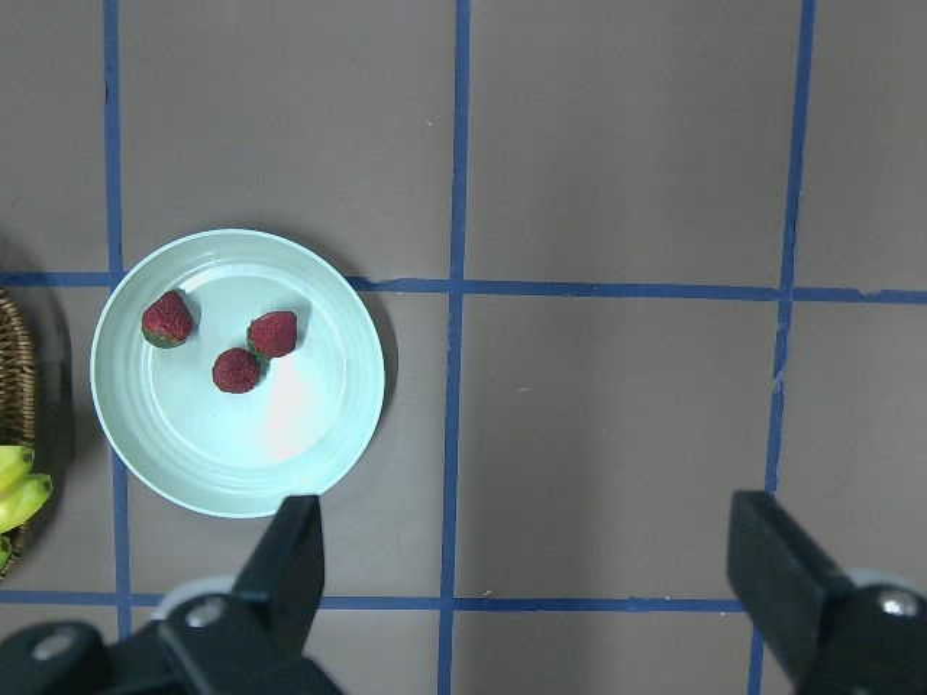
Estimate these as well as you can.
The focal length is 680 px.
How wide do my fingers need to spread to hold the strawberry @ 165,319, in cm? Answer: 3.2 cm.
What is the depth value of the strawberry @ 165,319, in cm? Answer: 45.2 cm.
